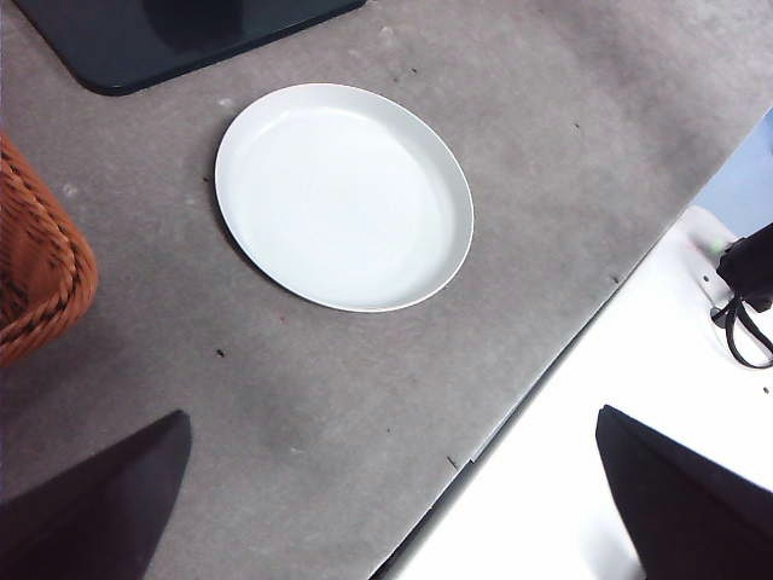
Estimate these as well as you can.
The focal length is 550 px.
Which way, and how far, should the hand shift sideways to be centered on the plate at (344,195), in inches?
1.5 inches left

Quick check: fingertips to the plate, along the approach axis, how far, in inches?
11.6 inches

